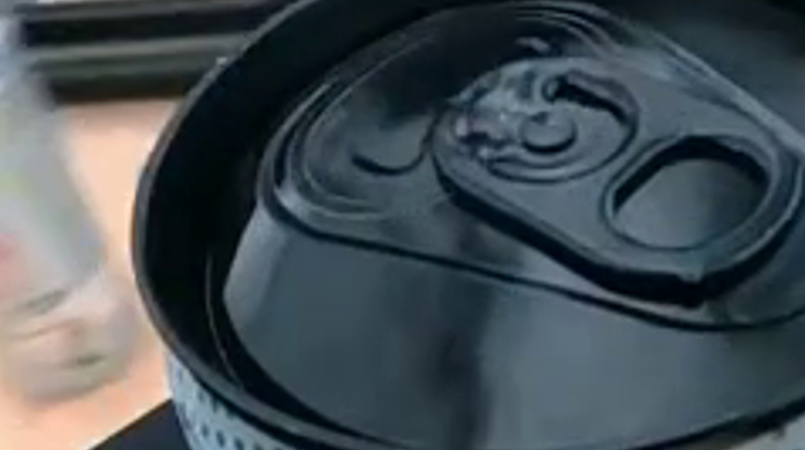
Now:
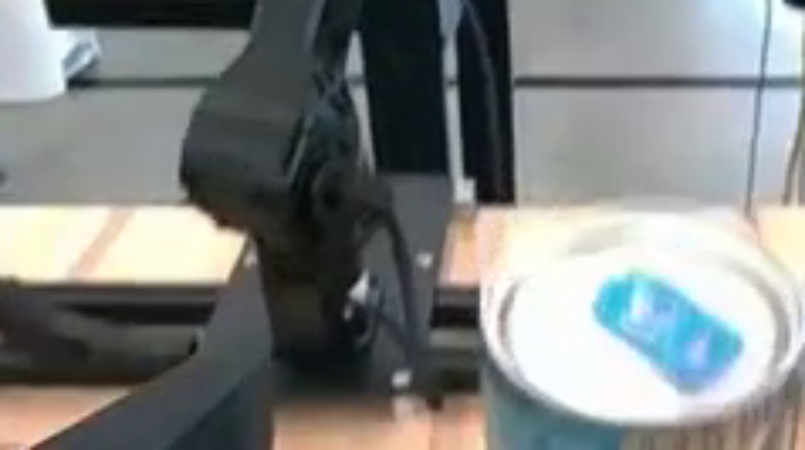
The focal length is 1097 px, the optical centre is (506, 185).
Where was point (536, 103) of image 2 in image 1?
out of view
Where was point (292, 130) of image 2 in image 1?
out of view
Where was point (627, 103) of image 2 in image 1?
out of view
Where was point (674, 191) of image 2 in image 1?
out of view
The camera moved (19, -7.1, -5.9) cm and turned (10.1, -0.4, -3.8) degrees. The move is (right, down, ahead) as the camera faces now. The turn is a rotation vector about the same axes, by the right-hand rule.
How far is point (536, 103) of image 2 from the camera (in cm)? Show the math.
Match in image 1: out of view, so can't triangulate
Estimated depth ≈ 265.8 cm
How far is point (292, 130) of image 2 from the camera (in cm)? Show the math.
Match in image 1: out of view, so can't triangulate
Estimated depth ≈ 50.5 cm
